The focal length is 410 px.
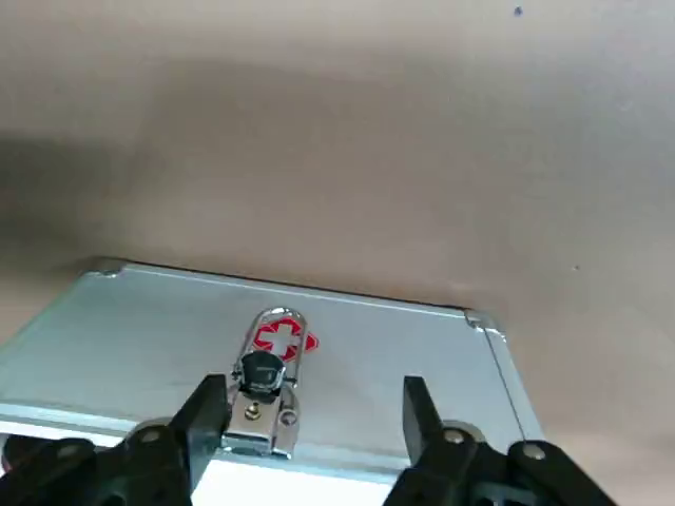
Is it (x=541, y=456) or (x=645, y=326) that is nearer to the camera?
(x=541, y=456)

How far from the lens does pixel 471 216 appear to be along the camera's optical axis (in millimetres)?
222

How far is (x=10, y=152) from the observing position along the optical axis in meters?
0.223

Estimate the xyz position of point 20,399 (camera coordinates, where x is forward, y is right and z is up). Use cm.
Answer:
(15.8, -12.4, -5.5)

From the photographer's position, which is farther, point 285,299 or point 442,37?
point 285,299

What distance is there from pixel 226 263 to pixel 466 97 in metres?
0.161

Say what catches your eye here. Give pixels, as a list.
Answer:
- red-cross latch (273,353)

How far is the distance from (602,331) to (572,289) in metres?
0.040

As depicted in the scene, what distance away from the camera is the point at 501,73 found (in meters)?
0.186

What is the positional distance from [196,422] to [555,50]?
206 mm

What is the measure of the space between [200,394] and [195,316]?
9.1cm

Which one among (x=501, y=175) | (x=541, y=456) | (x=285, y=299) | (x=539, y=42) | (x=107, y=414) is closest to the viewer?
(x=541, y=456)

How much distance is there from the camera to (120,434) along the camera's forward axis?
15.2cm

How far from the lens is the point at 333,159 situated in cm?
21.2

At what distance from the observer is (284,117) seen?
0.667 ft

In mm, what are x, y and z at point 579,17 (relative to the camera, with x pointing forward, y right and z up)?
(174, 103, 104)

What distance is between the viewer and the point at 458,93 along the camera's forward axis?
0.192 meters

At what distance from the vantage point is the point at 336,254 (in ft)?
0.785
